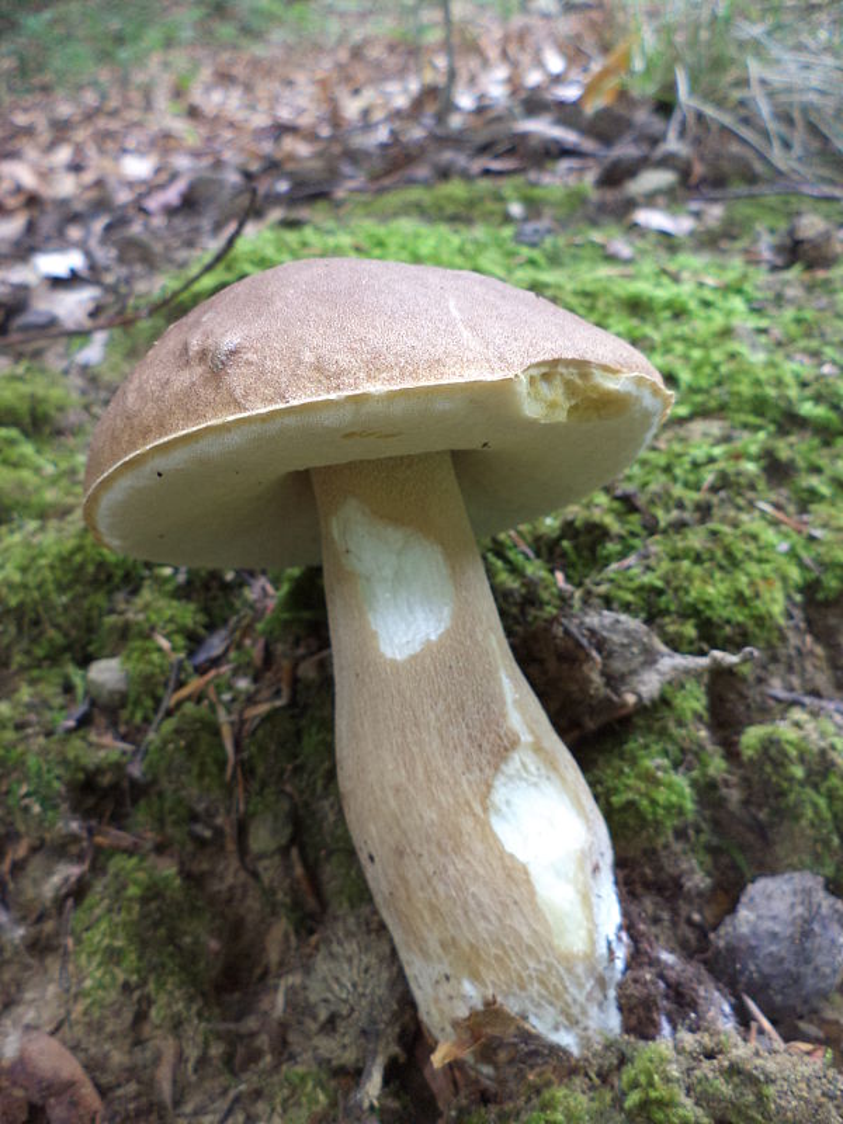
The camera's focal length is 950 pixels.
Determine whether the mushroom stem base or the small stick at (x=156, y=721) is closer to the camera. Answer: The mushroom stem base.
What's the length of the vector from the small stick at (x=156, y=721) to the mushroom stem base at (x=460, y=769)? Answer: 101 millimetres.
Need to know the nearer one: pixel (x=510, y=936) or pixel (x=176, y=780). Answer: Pixel (x=510, y=936).
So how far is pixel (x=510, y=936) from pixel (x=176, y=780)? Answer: 102 millimetres.
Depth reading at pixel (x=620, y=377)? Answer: 168 millimetres.
